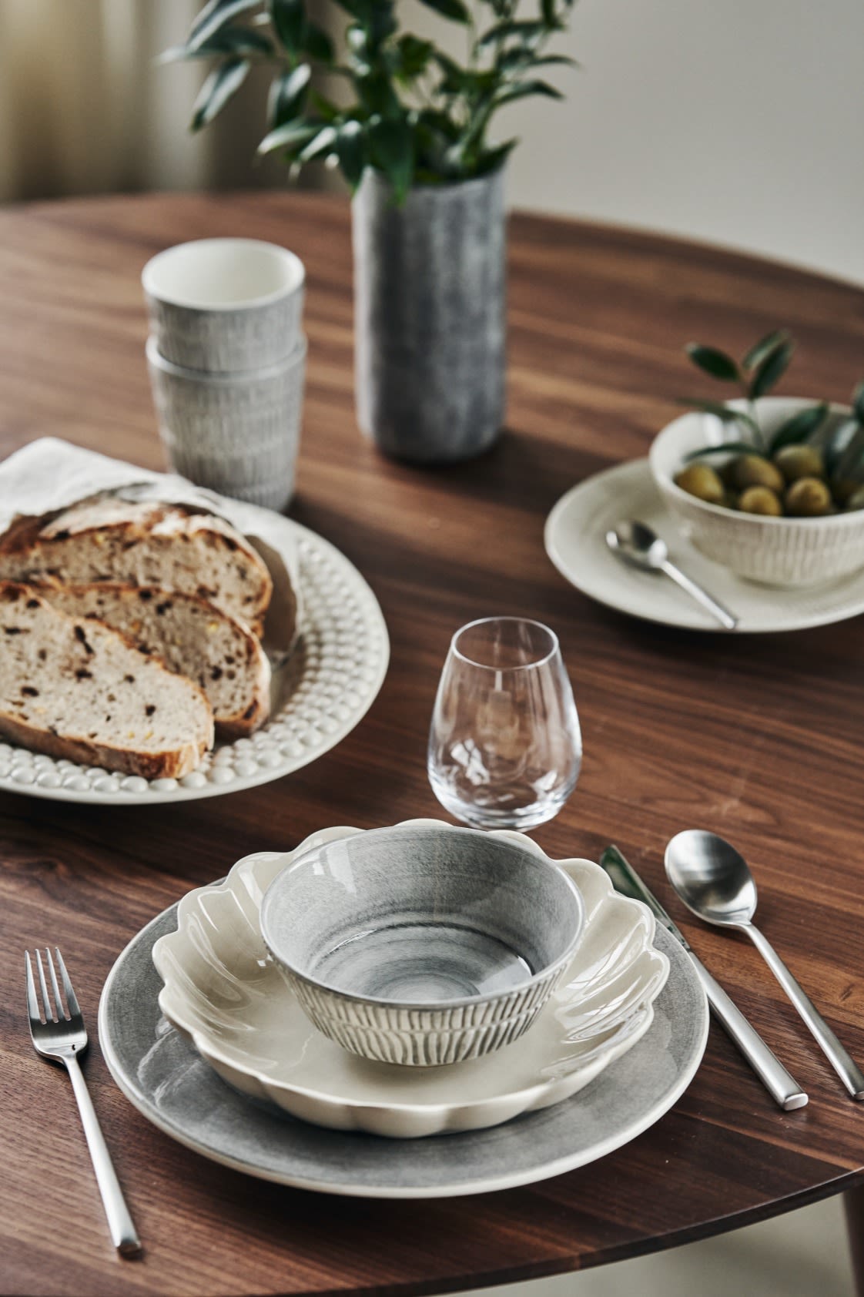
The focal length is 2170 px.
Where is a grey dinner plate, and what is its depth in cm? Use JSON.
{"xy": [369, 1154], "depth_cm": 92.7}
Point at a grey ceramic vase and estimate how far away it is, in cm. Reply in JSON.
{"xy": [431, 318], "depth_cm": 152.0}
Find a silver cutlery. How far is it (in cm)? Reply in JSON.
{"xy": [66, 1048], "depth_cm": 100.9}
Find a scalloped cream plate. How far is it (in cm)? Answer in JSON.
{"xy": [383, 1092], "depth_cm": 94.6}
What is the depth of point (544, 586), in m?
1.427
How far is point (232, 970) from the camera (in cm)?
100.3
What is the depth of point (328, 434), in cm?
163.4
